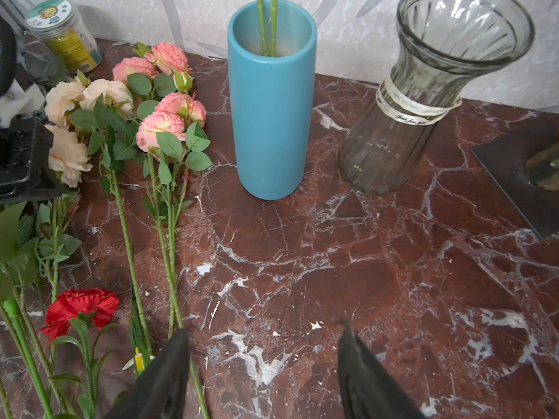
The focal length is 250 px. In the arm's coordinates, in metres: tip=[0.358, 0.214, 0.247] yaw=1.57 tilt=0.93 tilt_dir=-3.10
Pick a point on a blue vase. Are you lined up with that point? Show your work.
Blue vase: pixel (271, 83)
Where the gripper would land if lowered vertically: (273, 334)
Offset right in the picture ≈ 0.003 m
Offset up in the picture ≈ 0.166 m
Picture right, in the arm's axes = (cos(yaw), sin(yaw)) = (cos(1.57), sin(1.57)) = (0.001, 1.000)
Picture up, in the arm's axes = (-sin(yaw), cos(yaw)) = (-1.000, 0.001)
Move = offset right · picture right + offset up · picture up = 0.003 · (0.001, 1.000) + 0.166 · (-1.000, 0.001) = (-0.166, 0.003) m
Goal = tip + move = (0.358, 0.214) + (-0.166, 0.003) = (0.192, 0.217) m
Length of the move = √((-0.166)² + 0.003²) = 0.166 m
Lined up (within 0.02 m)? 0.166 ≥ 0.02, so no
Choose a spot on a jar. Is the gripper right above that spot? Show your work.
Jar: pixel (464, 28)
Where the gripper would land if lowered vertically: (273, 334)
Offset right in the picture ≈ 0.177 m
Offset up in the picture ≈ 0.232 m
Picture right, in the arm's axes = (cos(yaw), sin(yaw)) = (cos(1.57), sin(1.57)) = (0.001, 1.000)
Picture up, in the arm's axes = (-sin(yaw), cos(yaw)) = (-1.000, 0.001)
Move = offset right · picture right + offset up · picture up = 0.177 · (0.001, 1.000) + 0.232 · (-1.000, 0.001) = (-0.232, 0.177) m
Goal = tip + move = (0.358, 0.214) + (-0.232, 0.177) = (0.126, 0.391) m
Length of the move = √((-0.232)² + 0.177²) = 0.292 m
Lined up (within 0.02 m)? 0.292 ≥ 0.02, so no
